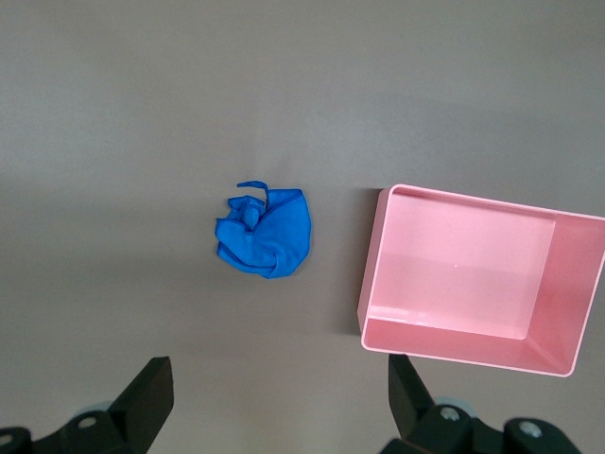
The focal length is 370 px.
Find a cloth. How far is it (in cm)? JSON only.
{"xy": [263, 236], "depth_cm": 57.4}
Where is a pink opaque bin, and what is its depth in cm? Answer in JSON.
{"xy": [477, 281], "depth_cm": 61.8}
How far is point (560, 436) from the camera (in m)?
0.094
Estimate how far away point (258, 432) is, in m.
0.659
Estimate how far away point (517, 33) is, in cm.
56.2
